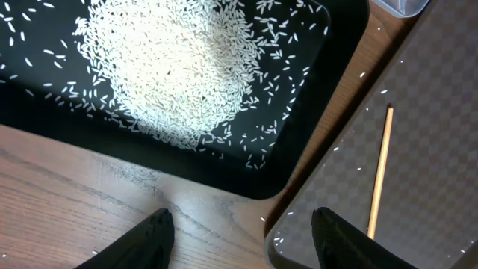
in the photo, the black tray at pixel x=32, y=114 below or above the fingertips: above
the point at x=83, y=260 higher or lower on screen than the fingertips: lower
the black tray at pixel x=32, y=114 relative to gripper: left by 17 centimeters, then up by 0 centimeters, then forward by 11 centimeters
